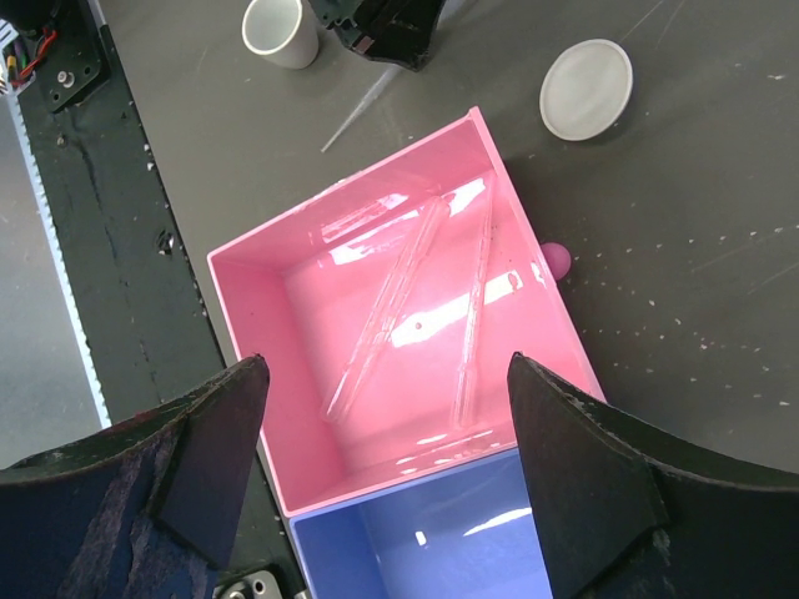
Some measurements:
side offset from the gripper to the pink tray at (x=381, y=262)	Left 0.7 centimeters.
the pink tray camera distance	31.2 centimeters.
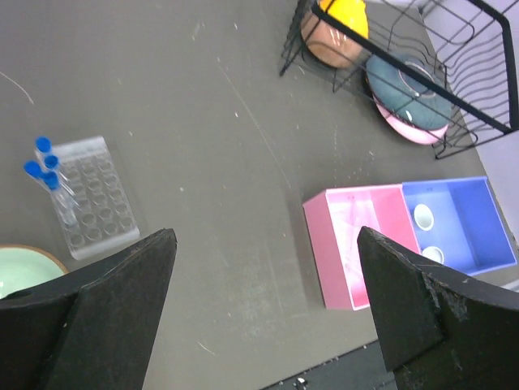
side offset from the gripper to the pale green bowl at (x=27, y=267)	Left 24.7 centimeters.
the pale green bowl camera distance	32.6 centimeters.
